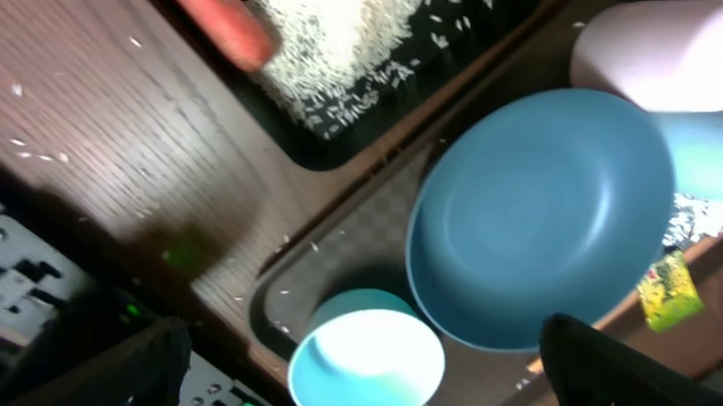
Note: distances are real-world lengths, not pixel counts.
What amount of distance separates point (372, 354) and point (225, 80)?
0.824 ft

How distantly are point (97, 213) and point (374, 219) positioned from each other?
19.9 centimetres

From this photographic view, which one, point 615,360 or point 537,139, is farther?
point 537,139

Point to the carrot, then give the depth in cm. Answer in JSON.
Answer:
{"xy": [226, 25], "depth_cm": 20.6}

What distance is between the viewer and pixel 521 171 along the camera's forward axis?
0.290 m

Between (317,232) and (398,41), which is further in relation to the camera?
(317,232)

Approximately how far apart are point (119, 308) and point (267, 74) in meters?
0.191

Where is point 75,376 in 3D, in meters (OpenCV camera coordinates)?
(-0.049, 0.030, 0.063)

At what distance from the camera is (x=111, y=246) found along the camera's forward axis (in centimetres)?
27.1

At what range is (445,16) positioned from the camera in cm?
24.4

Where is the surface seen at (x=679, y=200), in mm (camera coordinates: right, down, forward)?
(278, -2, 317)

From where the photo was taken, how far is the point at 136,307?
262mm

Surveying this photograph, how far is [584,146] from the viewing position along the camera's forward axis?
27.9 centimetres

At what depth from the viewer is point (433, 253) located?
30.2 centimetres

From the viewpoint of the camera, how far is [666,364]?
0.400 meters

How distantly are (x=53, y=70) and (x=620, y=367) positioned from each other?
306 mm

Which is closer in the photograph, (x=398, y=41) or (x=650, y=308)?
(x=398, y=41)

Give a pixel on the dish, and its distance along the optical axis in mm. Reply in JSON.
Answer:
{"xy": [545, 214], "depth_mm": 306}

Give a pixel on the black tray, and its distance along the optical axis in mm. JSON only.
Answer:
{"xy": [339, 141], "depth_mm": 264}

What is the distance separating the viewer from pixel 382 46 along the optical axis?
24.5 centimetres
